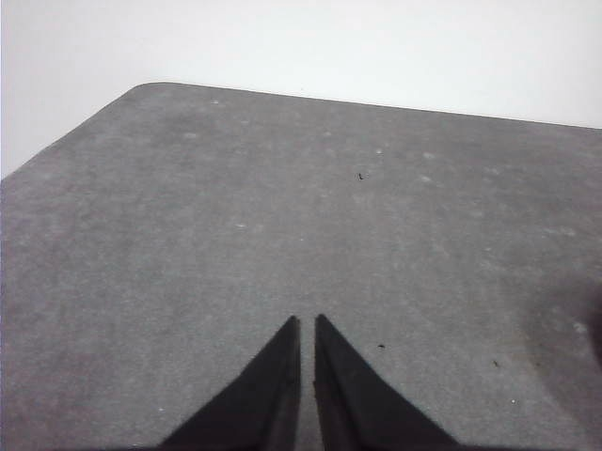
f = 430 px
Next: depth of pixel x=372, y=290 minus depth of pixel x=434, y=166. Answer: Approximately -20.7 centimeters.
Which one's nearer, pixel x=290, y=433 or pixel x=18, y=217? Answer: Pixel x=290, y=433 is closest.
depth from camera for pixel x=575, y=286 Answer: The camera is 35.2 centimeters from pixel x=575, y=286.
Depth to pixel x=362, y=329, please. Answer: Around 29.0 centimeters.
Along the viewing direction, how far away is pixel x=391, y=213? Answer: Roughly 42.4 centimeters from the viewpoint.
